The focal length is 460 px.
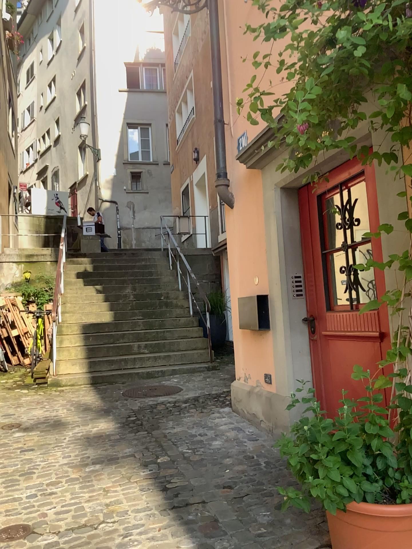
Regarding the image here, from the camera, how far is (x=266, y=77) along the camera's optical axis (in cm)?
321

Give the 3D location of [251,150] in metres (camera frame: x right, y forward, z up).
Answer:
(0.33, 3.43, 0.93)

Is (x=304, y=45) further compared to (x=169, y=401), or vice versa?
(x=169, y=401)

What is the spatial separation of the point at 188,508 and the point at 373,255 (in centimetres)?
173

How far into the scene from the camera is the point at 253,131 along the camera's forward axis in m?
3.69

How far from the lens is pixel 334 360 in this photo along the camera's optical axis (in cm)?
315

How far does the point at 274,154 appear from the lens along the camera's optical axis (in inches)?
133

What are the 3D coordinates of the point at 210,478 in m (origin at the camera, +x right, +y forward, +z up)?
(0.02, 2.85, -1.29)

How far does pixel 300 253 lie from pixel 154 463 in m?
1.86

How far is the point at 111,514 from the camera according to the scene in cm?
249

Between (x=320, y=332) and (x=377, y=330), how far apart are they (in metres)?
0.76

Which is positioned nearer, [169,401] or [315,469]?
[315,469]

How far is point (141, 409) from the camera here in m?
4.55

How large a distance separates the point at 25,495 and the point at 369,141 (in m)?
2.77

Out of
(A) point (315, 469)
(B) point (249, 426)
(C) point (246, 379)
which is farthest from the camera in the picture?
(C) point (246, 379)

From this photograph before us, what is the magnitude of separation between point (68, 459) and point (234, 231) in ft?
7.63

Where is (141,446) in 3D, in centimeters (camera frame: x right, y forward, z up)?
(-50, 353, -134)

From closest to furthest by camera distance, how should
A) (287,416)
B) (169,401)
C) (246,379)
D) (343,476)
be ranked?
1. (343,476)
2. (287,416)
3. (246,379)
4. (169,401)

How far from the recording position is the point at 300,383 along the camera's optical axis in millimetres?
2223

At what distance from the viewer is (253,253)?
4180 millimetres

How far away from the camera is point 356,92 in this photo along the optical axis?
198 centimetres

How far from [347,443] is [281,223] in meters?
2.04
